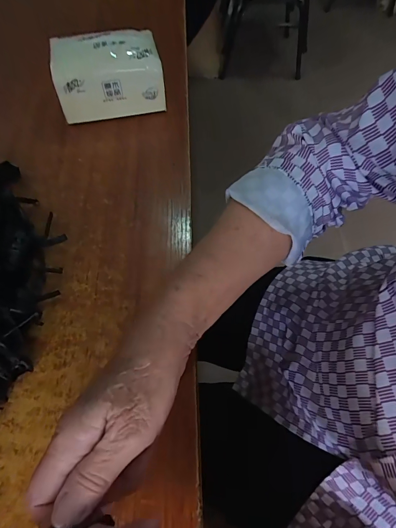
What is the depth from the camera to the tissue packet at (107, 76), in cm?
43.6
